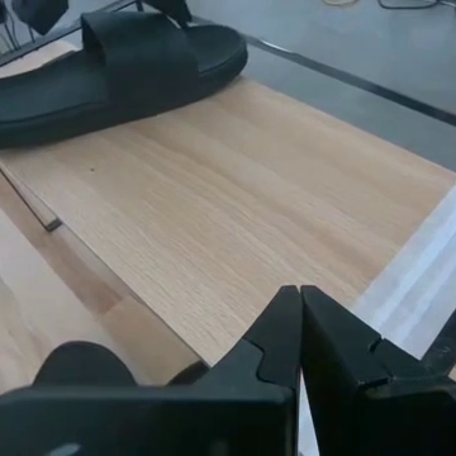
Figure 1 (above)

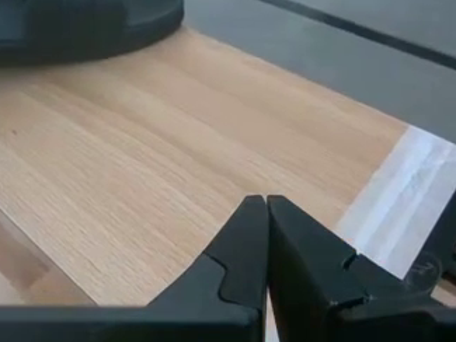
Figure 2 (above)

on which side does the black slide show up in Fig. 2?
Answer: left
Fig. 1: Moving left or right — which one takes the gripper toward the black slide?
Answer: left
